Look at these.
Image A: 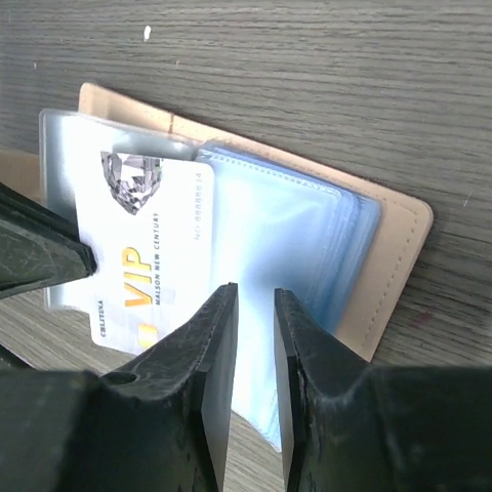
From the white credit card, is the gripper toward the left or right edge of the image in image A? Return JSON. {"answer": "right"}
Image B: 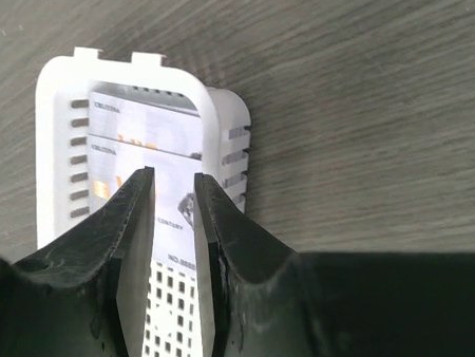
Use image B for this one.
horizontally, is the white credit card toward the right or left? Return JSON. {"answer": "left"}
